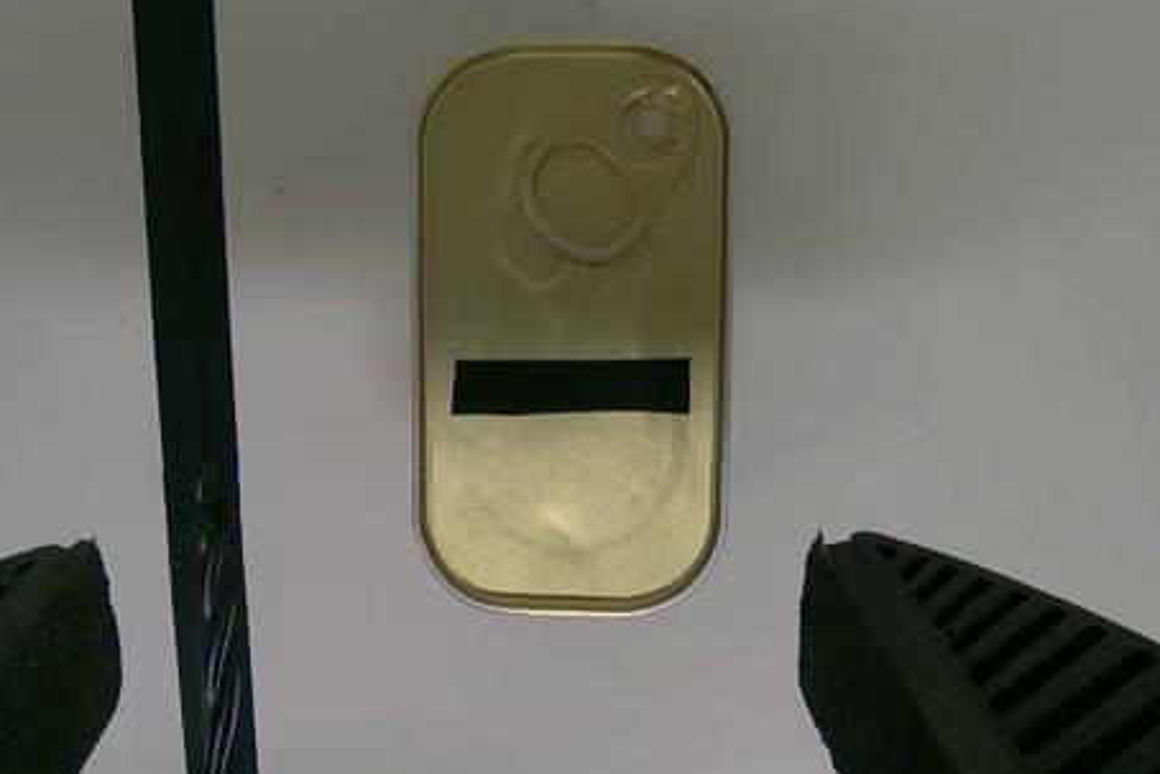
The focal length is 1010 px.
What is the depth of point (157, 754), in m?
0.247
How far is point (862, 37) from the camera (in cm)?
21.4
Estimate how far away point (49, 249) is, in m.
0.231
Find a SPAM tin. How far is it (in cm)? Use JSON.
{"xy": [573, 507], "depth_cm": 18.4}
